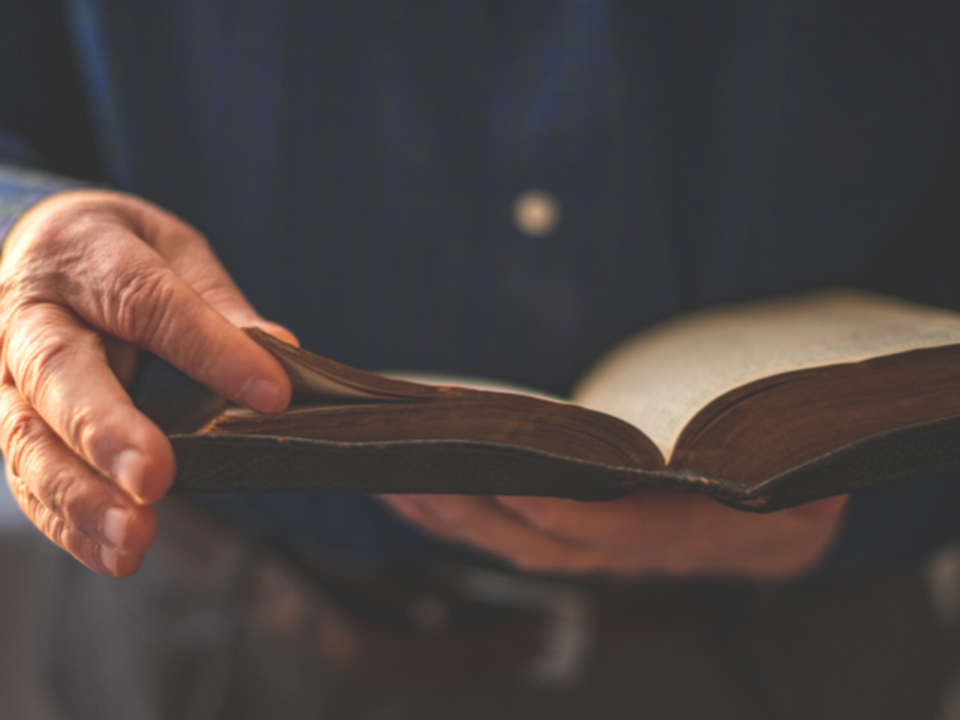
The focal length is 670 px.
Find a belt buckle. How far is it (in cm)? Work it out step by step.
Position in the image: (555, 626)
Endpoints: (461, 569), (585, 660)
Apparent span = sqrt((585 - 461)^2 + (660 - 569)^2) = 154 px
Physical span: about 6.5 cm
Depth = focal length * physical span / apparent span = 670 * 6.5 / 154 = 28.3 cm
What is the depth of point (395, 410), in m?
0.147
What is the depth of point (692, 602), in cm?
28.6
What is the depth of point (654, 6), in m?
0.232
